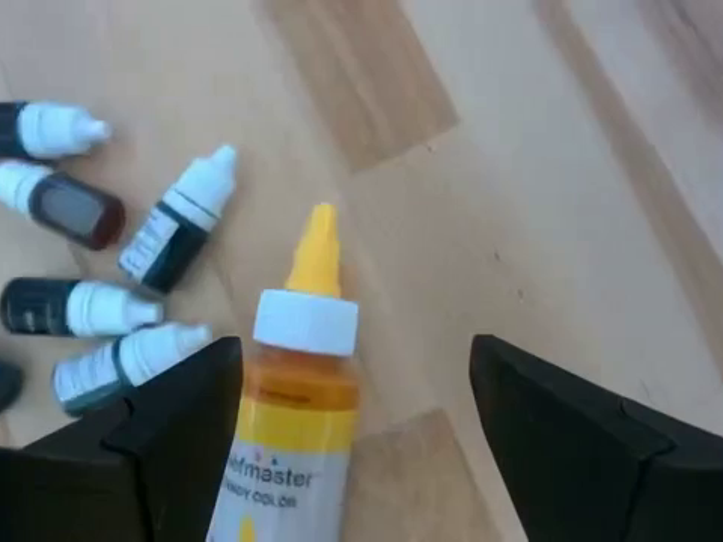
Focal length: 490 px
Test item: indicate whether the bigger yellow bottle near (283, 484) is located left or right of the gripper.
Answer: left
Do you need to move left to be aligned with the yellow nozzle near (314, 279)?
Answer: Yes
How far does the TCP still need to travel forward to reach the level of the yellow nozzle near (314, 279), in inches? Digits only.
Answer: 1.1
